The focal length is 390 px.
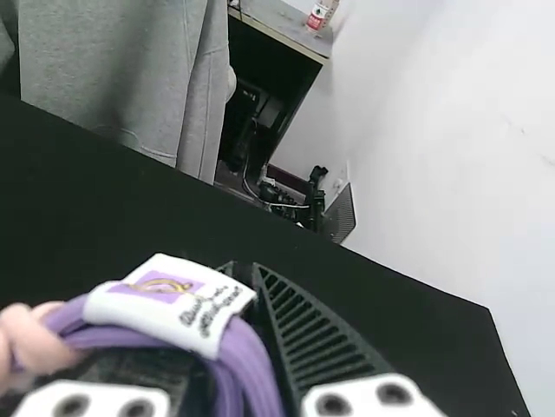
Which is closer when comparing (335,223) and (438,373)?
(438,373)

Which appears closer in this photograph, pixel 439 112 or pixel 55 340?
pixel 55 340

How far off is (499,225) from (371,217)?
1.769ft

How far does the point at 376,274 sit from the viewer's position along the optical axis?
0.59 metres

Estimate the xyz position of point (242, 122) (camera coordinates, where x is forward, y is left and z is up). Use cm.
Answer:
(177.9, 13.3, 36.9)

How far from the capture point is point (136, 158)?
21.76 inches

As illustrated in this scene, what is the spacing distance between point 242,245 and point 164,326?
0.43m

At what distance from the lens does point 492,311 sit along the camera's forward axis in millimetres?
738

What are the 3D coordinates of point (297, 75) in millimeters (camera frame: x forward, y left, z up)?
(1669, -111, 548)

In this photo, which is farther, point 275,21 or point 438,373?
point 275,21

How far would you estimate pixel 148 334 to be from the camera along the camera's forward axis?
8.6 cm

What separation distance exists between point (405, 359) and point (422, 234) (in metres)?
0.59

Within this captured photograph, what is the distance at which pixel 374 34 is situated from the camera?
159.2cm

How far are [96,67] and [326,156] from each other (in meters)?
1.38

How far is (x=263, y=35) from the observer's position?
154.0cm

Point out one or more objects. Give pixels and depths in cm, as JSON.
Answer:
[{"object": "white label", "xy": [174, 300], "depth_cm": 8.8}]

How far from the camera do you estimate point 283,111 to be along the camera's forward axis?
1778 millimetres

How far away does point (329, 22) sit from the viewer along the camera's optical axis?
1704mm
